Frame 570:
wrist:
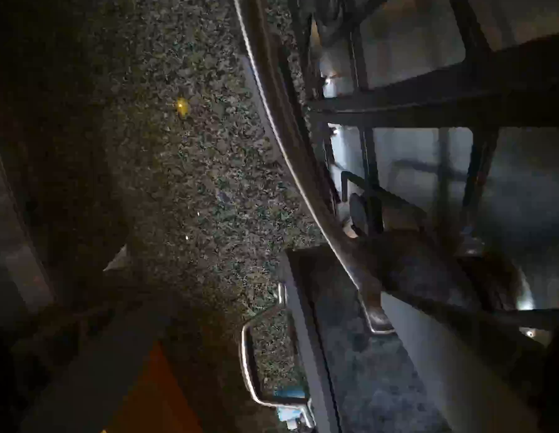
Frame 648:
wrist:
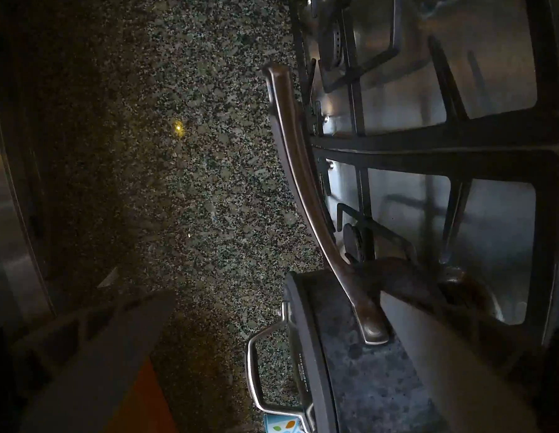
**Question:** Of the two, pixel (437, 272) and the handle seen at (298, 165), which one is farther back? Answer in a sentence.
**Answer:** Ranking pixel (437, 272) and the handle seen at (298, 165) by depth, the farther comes out as pixel (437, 272).

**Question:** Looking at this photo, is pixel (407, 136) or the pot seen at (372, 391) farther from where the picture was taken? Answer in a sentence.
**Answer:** Looking at pixel (407, 136) and the pot seen at (372, 391), the one further back is pixel (407, 136).

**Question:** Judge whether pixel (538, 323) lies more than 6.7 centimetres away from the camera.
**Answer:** yes

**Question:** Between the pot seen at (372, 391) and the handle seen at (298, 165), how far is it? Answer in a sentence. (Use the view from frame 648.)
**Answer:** The straight-line distance between the handle seen at (298, 165) and the pot seen at (372, 391) is 13.7 centimetres.

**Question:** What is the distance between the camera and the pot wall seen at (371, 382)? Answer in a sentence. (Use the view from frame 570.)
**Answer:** The distance from the camera to the pot wall seen at (371, 382) comes out to 14.3 centimetres.

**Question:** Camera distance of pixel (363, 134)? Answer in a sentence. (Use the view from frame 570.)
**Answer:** The camera sees pixel (363, 134) at a depth of 30.6 centimetres.

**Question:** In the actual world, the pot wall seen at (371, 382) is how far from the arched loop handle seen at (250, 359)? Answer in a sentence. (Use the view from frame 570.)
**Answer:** The pot wall seen at (371, 382) and the arched loop handle seen at (250, 359) are 10.0 centimetres apart.

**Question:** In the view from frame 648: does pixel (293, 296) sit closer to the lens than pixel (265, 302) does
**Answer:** yes

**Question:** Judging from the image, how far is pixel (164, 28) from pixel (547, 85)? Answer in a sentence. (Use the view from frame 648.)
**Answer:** Pixel (164, 28) and pixel (547, 85) are 62.2 centimetres apart.

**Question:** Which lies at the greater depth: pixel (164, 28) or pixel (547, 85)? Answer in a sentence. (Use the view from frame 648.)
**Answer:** Depth comparison of pixel (164, 28) and pixel (547, 85): the farther is pixel (164, 28).

